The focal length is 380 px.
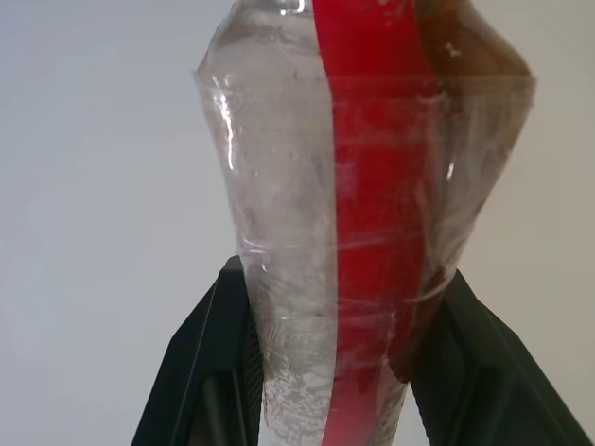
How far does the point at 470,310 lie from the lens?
0.217ft

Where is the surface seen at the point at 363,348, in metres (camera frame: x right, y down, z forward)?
(0.012, 0.022, 0.066)

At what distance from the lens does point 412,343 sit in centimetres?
6.9

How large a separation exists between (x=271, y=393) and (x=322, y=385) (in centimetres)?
2.0

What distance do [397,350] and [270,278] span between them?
2.7 cm

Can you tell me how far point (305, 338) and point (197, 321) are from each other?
0.80 inches

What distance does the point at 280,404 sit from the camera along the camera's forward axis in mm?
86

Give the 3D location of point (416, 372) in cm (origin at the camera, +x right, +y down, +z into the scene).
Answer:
(2.4, 3.0, 7.3)

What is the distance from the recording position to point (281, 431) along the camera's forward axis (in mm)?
90

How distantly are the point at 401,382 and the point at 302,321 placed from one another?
2.5cm

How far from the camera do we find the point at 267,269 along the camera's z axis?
6.8 cm

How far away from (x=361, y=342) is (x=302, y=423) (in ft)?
0.101

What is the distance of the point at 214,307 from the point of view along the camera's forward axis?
70mm

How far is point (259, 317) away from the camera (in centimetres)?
7.0

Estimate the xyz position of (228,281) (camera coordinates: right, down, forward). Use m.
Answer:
(-0.014, 0.012, 0.074)

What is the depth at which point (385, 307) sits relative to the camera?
6.3 centimetres

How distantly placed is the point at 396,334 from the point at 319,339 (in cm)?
1.4

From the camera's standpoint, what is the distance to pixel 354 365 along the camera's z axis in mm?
68
